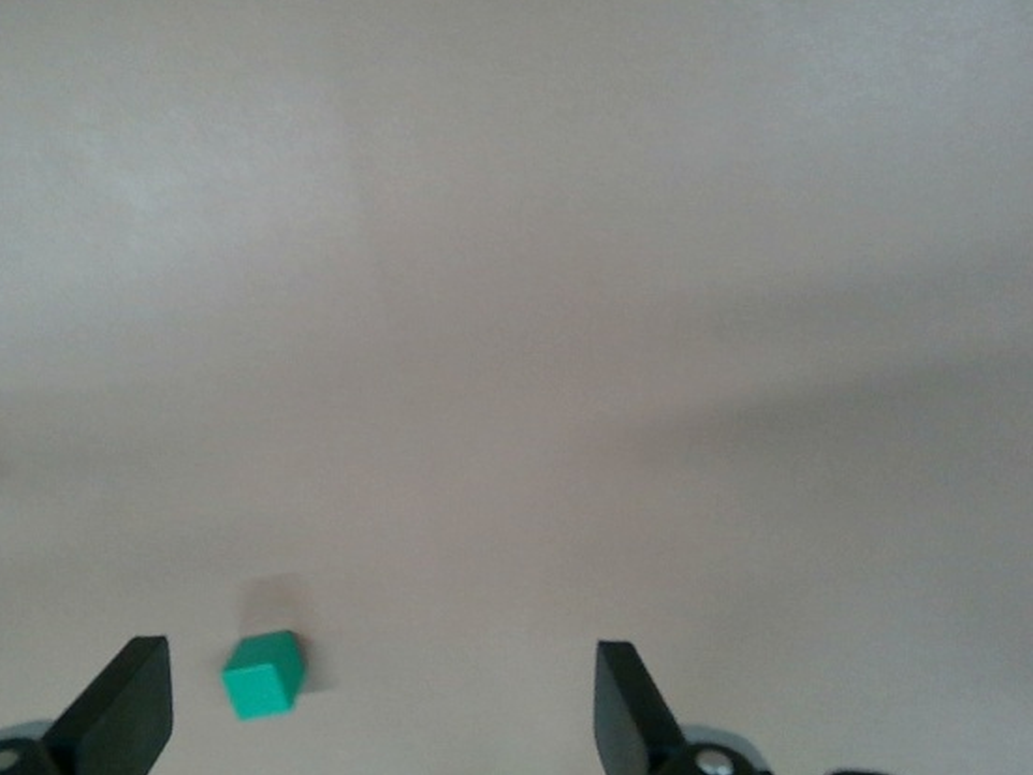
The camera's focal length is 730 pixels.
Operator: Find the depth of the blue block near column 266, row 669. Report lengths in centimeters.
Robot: 59.6 centimeters
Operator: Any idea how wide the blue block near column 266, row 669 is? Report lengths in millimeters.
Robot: 67 millimeters
